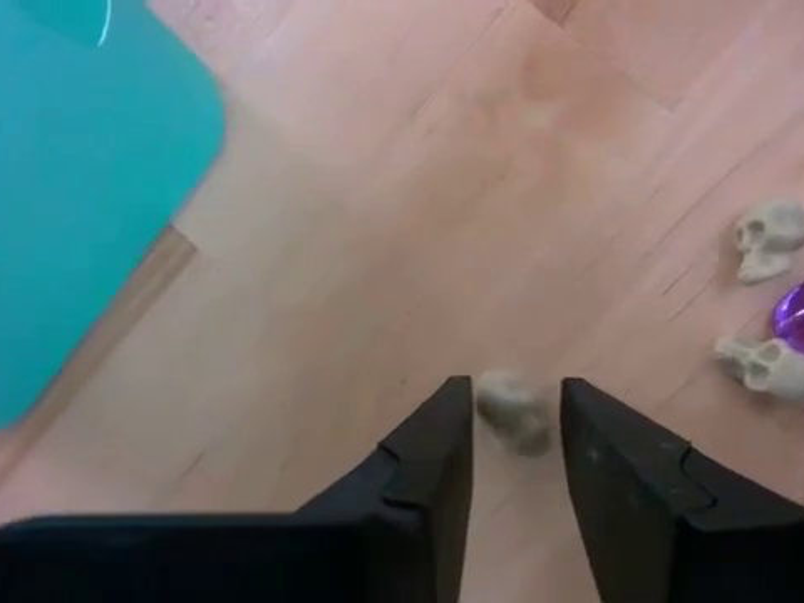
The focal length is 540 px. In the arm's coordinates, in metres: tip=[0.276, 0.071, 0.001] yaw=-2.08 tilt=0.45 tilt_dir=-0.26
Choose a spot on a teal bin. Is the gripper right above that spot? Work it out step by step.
Teal bin: at (74, 103)
Going straight down, the gripper lands at: (520, 396)
Gap right in the image ≈ -0.074 m
Gap up in the image ≈ 0.053 m
Image right, in the arm's axes = (cos(yaw), sin(yaw)) = (cos(-2.08), sin(-2.08)) = (-0.487, -0.873)
Image up, in the arm's axes = (-sin(yaw), cos(yaw)) = (0.873, -0.487)
Move = gap right × image right + gap up × image up = -0.074 × (-0.487, -0.873) + 0.053 × (0.873, -0.487) = (0.082, 0.039) m
Target = tip + move = (0.276, 0.071) + (0.082, 0.039) = (0.358, 0.110) m
Length of the move = √(0.082² + 0.039²) = 0.091 m
Lined up (within 0.02 m)? 0.091 ≥ 0.02, so no
